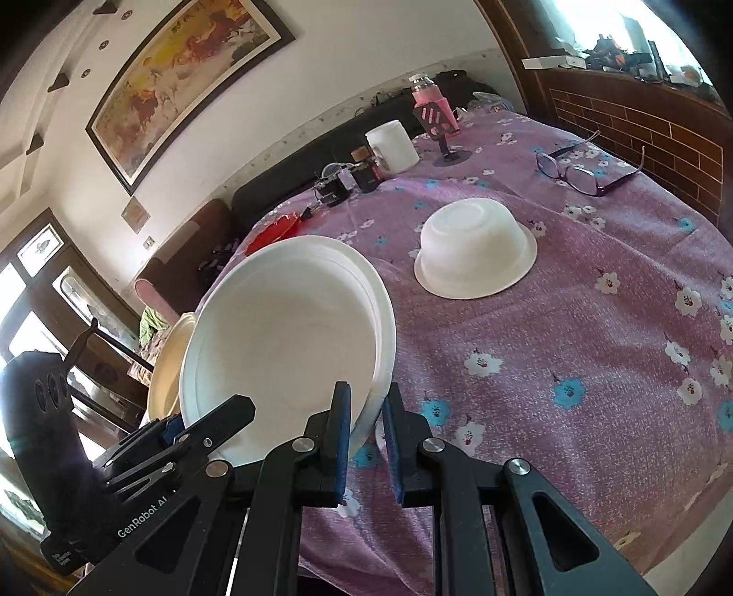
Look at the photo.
Pick the farther one: point (266, 173) or point (177, 442). Return JSON.
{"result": "point (266, 173)"}
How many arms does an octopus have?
An octopus has eight arms.
What depth would a depth sensor at the camera report for the white bowl at (477, 252), in cm? Return JSON.
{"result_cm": 22.2}
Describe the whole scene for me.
A gripper reaches over a cloth-covered table indoors, with one bowl-shaped container at its jaws and another upside down further back. A pair of glasses, a pump bottle and other small items are also on the table. Behind it are a dark sofa, a large framed picture on the wall and a door with glass panes.
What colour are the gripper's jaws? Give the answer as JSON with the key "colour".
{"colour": "black"}
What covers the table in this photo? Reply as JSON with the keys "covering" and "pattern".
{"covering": "tablecloth", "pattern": "flowers"}
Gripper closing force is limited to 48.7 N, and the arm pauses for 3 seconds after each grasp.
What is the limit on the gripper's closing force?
The gripper's closing force is limited to 48.7 N.
